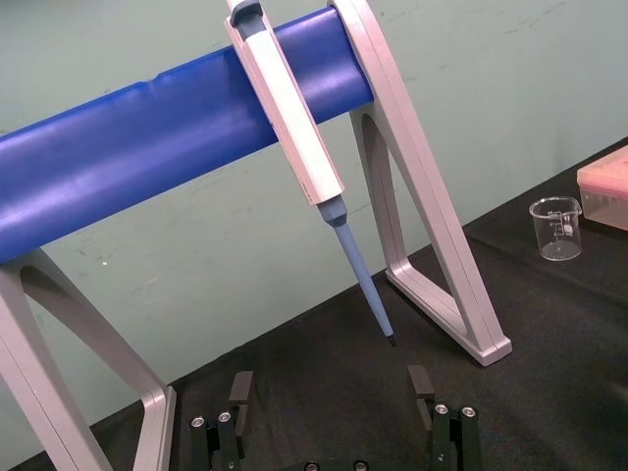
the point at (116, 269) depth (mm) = 623
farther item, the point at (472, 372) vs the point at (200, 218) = point at (200, 218)
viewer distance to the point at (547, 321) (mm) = 283
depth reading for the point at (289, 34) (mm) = 243
